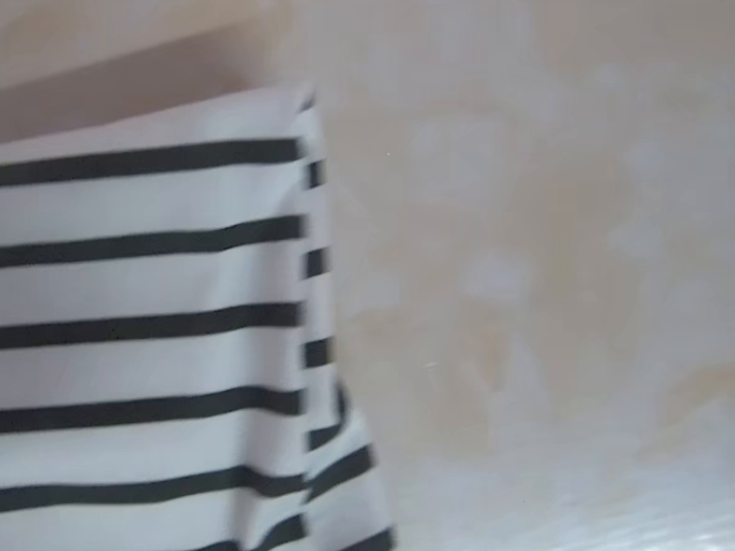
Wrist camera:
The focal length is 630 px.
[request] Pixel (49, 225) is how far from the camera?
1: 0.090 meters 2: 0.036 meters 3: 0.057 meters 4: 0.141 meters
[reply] 4: 0.141 meters
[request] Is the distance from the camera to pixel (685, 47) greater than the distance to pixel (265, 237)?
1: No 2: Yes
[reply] 2: Yes
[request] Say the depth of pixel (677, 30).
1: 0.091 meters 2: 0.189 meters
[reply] 2: 0.189 meters
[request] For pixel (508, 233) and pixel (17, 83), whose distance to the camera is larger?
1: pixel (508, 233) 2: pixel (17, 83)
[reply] 1: pixel (508, 233)
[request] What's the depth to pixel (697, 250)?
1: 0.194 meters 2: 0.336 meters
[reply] 1: 0.194 meters
